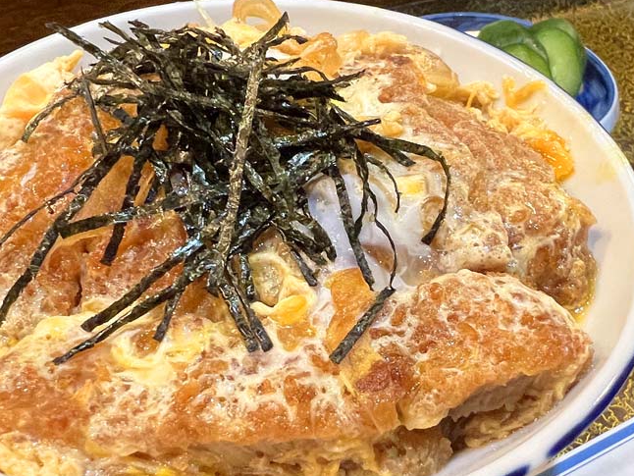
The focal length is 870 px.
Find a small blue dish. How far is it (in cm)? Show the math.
Position in the image: (595, 69)
Edges: (422, 16), (618, 104)
Span in the image = sqrt((618 - 422)^2 + (104 - 16)^2) = 215 px
Actual span ≈ 7.0 cm
Depth = focal length * actual span / span in the image = 870 * 7.0 / 215 = 28.3 cm
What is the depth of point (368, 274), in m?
0.17
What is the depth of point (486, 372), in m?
0.15
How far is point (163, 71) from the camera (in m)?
0.18
